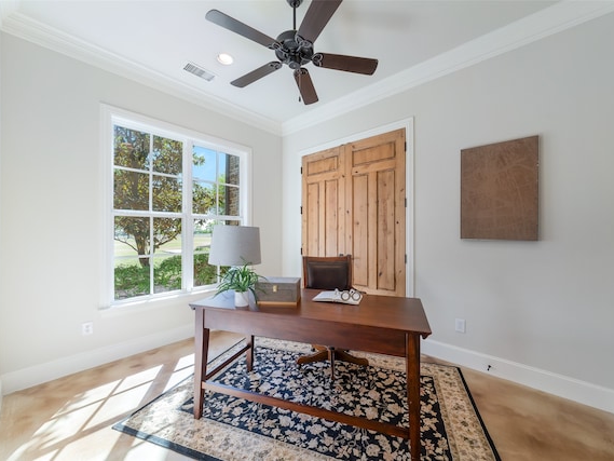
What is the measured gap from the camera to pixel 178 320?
3.03 m

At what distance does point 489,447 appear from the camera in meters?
1.43

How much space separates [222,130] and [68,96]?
1.46 metres

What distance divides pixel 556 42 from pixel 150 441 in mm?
3852

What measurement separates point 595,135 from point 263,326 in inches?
103

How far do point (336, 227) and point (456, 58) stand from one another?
6.87 feet

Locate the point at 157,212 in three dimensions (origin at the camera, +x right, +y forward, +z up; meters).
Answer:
(-1.62, 2.92, 0.20)

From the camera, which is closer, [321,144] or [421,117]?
[421,117]

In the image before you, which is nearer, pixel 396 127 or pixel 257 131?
pixel 396 127

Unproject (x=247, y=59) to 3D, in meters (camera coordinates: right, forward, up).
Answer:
(-0.56, 2.53, 1.62)

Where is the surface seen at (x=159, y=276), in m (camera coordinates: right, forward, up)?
(-1.62, 2.97, -0.51)

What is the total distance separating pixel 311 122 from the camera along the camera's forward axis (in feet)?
12.2

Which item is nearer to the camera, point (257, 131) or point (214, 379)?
point (214, 379)

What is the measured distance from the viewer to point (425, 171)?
2.60 m

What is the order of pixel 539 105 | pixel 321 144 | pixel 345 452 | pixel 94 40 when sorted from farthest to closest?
1. pixel 321 144
2. pixel 94 40
3. pixel 539 105
4. pixel 345 452

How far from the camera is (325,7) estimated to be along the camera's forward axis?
4.71 ft

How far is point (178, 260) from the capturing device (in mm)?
3115

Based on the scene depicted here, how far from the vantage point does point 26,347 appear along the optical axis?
7.05 ft

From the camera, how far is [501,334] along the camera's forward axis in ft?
7.06

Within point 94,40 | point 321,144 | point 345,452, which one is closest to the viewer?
point 345,452

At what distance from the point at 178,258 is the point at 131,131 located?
142 cm

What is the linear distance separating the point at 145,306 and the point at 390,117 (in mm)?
3270

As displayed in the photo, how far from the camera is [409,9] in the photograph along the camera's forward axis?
192 cm
